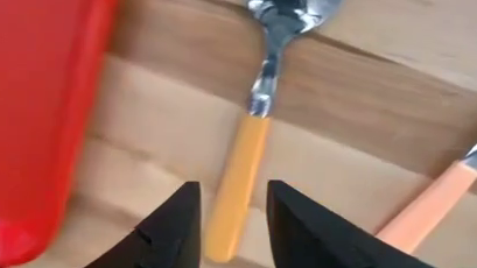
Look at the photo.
Which direction would be a mistaken instruction for sliding from the spoon seen at (255, 142) over to the fork seen at (456, 177) in this image, right or left?
(A) right
(B) left
Answer: (B)
Sweeping a sheet leftward across the whole view, which ends up covered first: the spoon seen at (255, 142) or the fork seen at (456, 177)?
(A) the fork
(B) the spoon
Answer: (A)
